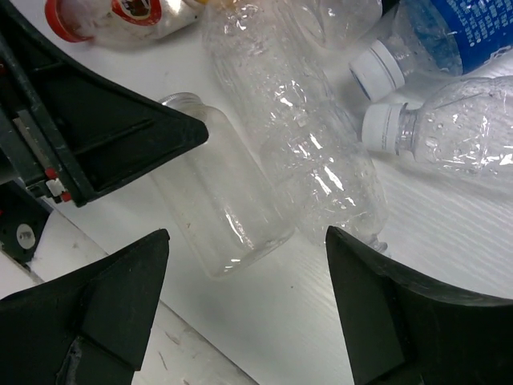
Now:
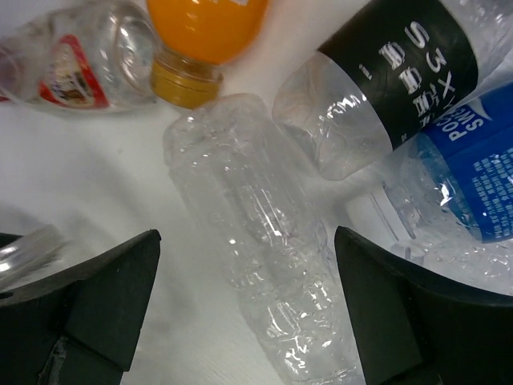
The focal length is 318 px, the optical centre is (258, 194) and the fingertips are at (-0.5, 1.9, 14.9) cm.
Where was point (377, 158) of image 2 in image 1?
[374, 24]
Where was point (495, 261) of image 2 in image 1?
[486, 109]
